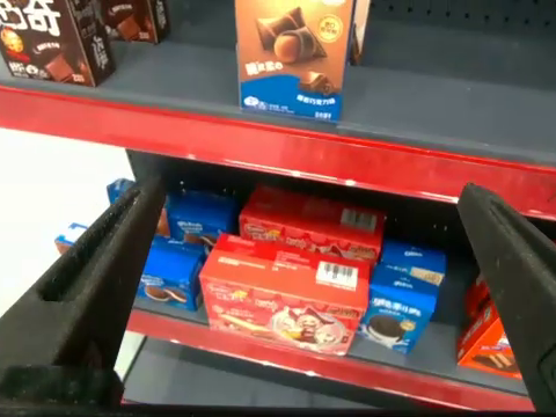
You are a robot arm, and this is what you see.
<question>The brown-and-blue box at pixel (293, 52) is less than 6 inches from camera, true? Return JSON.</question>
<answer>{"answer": false}</answer>
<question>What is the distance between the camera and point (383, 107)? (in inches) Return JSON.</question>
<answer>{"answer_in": 13.8}</answer>
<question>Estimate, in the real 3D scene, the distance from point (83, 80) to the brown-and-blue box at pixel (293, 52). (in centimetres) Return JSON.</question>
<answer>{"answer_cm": 22.2}</answer>
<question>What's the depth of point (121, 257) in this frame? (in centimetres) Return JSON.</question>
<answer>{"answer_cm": 9.2}</answer>
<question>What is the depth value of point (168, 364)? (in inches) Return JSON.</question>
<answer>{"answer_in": 36.0}</answer>
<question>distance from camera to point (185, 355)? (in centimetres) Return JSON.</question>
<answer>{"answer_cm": 93.0}</answer>
